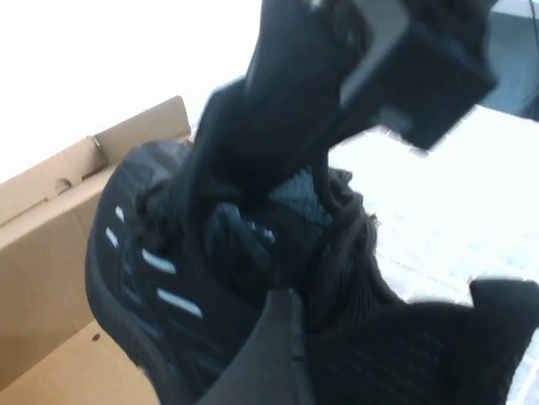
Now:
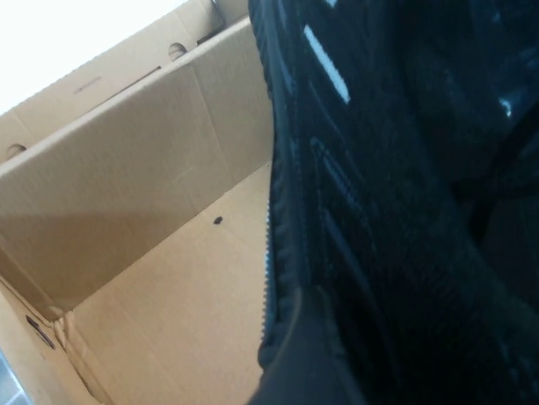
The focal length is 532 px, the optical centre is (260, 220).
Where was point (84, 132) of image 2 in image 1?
out of view
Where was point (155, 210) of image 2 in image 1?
[37, 332]
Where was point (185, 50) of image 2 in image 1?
[71, 185]
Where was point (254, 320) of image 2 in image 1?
out of view
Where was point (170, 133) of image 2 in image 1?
[53, 265]
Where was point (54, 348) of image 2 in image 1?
out of view
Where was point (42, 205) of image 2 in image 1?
out of view
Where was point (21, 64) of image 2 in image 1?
out of view
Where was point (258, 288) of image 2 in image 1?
[130, 396]
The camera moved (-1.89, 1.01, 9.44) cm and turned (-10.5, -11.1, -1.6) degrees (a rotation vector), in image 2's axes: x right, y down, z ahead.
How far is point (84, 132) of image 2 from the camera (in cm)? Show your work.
Same point in image 1: out of view, so can't triangulate
Depth by eye ≈ 33.2 cm
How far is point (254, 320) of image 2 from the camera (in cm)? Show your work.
Same point in image 1: out of view, so can't triangulate
Depth by eye ≈ 34.8 cm
